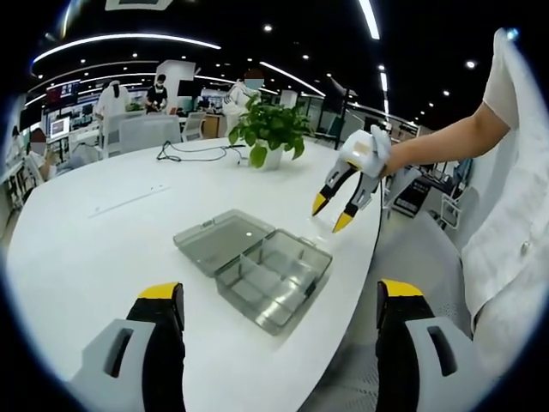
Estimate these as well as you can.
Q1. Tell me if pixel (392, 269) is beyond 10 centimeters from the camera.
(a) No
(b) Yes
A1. (b) Yes

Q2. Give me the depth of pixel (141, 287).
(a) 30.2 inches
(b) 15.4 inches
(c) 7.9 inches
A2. (c) 7.9 inches

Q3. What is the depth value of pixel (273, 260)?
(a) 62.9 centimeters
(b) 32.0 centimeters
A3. (b) 32.0 centimeters

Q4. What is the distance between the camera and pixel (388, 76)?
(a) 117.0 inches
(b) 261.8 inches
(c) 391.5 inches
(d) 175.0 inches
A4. (a) 117.0 inches

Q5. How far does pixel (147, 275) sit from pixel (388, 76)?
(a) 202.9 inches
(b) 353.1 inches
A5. (a) 202.9 inches

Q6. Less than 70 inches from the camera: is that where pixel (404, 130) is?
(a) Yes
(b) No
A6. (b) No

